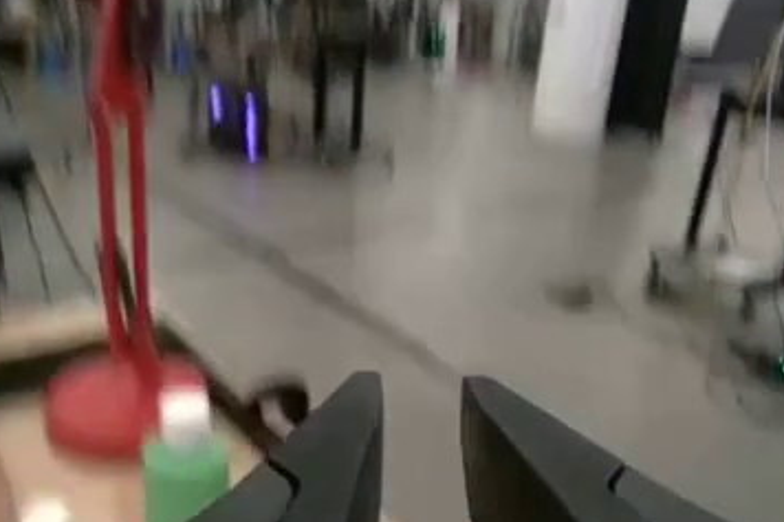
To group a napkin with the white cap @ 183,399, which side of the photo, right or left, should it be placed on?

left

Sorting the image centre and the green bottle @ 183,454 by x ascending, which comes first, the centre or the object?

the object

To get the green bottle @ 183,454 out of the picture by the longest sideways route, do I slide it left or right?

right

